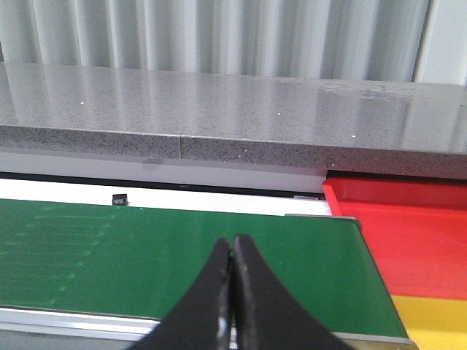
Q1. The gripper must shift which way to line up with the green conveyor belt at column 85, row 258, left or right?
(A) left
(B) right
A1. (A)

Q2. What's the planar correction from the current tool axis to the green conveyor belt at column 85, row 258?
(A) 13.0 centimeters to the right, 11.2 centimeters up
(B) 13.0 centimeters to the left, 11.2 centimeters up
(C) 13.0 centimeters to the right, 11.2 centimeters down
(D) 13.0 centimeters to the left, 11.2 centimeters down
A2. (D)

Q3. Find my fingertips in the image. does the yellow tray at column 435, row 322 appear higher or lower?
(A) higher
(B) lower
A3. (B)

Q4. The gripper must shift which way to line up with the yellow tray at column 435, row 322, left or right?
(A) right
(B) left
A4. (A)

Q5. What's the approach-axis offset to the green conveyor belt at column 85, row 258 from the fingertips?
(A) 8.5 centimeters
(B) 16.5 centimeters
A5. (B)

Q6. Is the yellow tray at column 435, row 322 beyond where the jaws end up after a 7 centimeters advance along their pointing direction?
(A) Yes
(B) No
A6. (A)

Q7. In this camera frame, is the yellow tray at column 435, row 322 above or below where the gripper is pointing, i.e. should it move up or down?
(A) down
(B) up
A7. (A)

